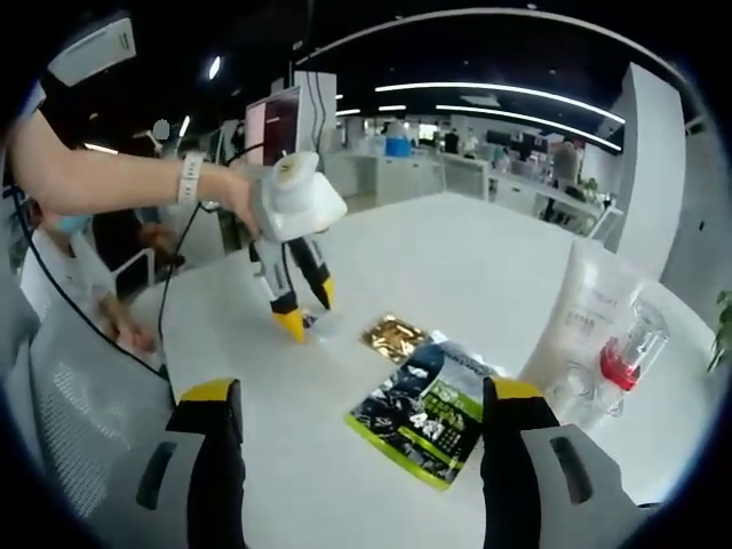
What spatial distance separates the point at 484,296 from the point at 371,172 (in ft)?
10.981

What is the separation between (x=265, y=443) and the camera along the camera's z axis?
6.74 inches

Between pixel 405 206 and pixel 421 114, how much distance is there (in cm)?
449.2

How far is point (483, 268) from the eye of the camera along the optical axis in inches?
17.37

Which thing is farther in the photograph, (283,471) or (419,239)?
(419,239)

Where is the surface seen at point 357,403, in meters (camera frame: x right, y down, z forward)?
(-0.005, 0.126, 0.216)

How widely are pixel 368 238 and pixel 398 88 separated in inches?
193.76

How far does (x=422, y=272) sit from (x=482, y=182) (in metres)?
1.653

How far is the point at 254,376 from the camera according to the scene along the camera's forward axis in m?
0.237

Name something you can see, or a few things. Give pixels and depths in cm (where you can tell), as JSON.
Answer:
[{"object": "seated person", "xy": [69, 286]}, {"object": "gold sachet", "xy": [395, 334], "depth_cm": 29.9}, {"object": "bottles", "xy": [621, 364]}]

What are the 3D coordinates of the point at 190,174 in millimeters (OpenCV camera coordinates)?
(-168, -99, 179)

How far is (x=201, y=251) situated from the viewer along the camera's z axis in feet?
4.699

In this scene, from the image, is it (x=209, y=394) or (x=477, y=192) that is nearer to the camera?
(x=209, y=394)

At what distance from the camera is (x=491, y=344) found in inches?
10.75

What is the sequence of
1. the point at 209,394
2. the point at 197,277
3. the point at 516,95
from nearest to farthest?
the point at 209,394, the point at 197,277, the point at 516,95

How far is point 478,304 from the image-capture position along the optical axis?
0.346 meters

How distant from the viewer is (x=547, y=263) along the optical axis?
465 millimetres

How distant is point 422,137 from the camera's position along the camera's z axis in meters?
4.187
